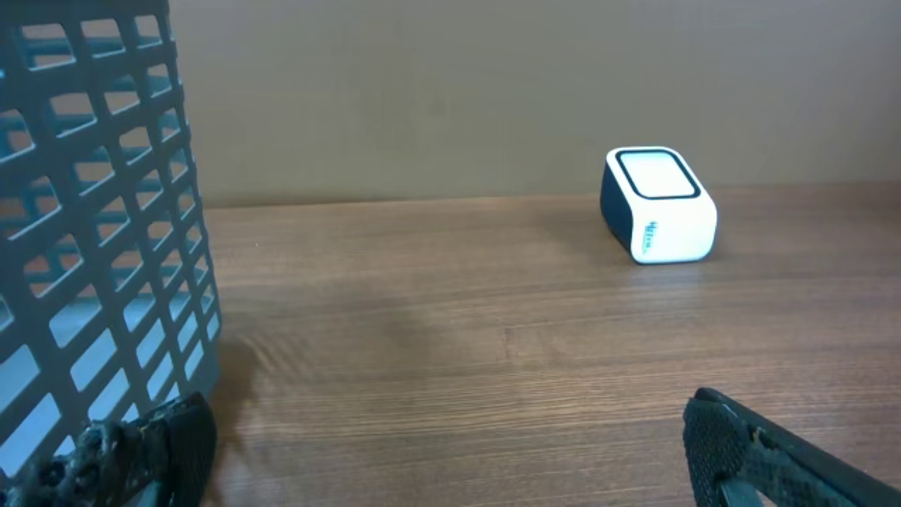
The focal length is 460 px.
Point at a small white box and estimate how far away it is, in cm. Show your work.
Position in the image: (658, 209)
Edge pixels: (601, 204), (714, 204)
Size in the image = 714 − 601 = 113 px
Physical size ≈ 11.6 cm
Depth = focal length × physical size / size in the image = 460 × 11.6 / 113 = 47.2 cm
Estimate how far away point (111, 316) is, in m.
0.20
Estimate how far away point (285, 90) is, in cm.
55.3
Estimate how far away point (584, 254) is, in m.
0.49
